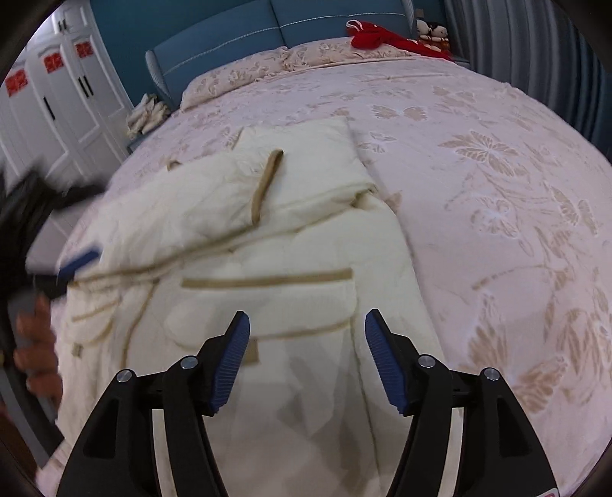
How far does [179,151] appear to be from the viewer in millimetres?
541

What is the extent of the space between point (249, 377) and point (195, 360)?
6.8 centimetres

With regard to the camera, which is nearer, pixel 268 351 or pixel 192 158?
pixel 268 351

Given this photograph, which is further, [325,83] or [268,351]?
[325,83]

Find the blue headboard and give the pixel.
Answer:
[267, 23]

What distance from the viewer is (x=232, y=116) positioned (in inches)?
24.01

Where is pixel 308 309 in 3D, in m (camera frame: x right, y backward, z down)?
(0.000, -0.150, 0.034)

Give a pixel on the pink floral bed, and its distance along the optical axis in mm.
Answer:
(477, 161), 245 mm

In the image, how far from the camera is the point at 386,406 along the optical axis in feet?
0.334

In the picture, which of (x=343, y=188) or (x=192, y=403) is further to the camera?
(x=343, y=188)

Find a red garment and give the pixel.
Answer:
(378, 38)

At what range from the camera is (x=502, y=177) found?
0.711 feet

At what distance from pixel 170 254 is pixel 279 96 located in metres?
0.658

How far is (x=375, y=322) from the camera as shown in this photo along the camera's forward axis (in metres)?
0.101

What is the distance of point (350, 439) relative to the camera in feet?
0.320

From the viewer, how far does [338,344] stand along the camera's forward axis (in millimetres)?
131

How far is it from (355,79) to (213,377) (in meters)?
0.882

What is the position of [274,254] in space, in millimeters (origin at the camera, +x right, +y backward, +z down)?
(-28, -192, -2)

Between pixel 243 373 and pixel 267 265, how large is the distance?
8.7 cm

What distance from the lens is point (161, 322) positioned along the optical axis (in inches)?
7.00
